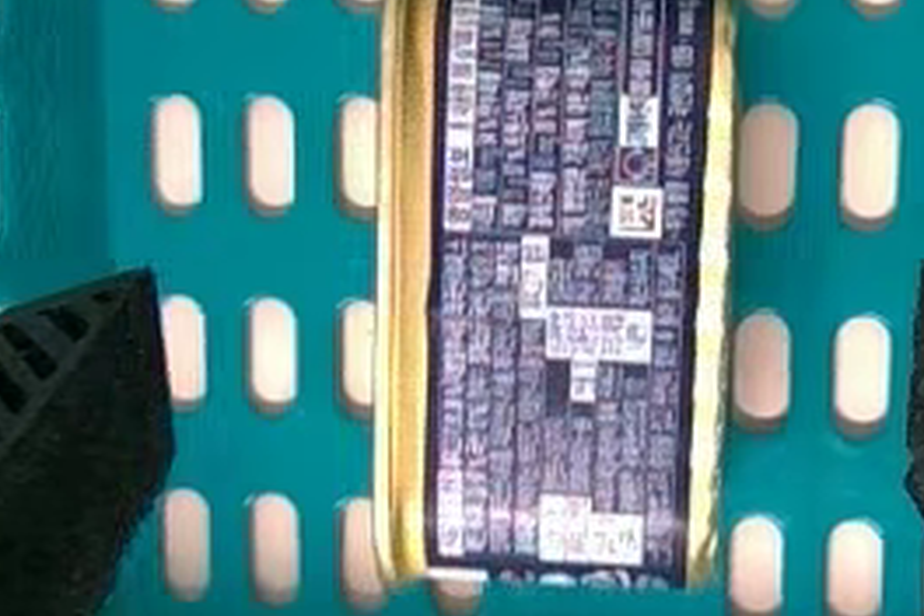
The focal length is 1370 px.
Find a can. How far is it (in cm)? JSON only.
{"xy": [561, 274], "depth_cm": 19.8}
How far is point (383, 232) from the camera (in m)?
0.198
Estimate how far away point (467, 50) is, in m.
0.196
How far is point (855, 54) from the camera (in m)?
0.244
